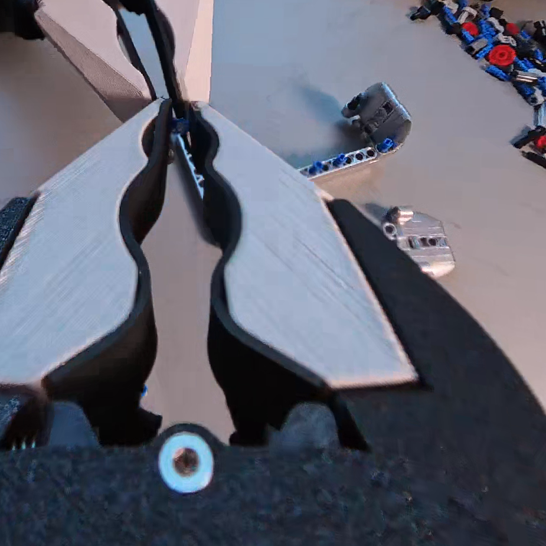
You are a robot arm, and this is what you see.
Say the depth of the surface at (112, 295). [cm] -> About 7.6 cm.
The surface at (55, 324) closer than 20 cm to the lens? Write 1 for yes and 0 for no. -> 1
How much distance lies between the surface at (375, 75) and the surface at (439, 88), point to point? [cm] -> About 4.6 cm.
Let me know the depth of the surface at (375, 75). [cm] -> About 32.2 cm.
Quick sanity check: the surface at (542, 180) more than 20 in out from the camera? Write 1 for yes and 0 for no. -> 0
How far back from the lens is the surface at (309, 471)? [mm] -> About 59 mm.
